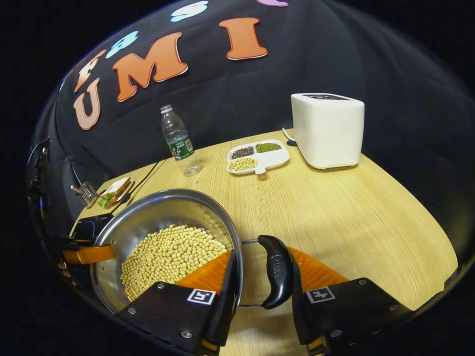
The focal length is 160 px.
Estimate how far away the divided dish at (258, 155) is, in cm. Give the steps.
Physical size ≈ 16.1 cm
Edge pixels: (226, 165), (287, 151)
Size in pixels = √((287 − 226)² + (165 − 151)²) = 63 px
Depth = focal length × physical size / size in pixels = 160 × 16.1 / 63 = 40.9 cm
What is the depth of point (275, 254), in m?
0.113
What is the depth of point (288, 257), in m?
0.110
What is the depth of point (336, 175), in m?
0.315
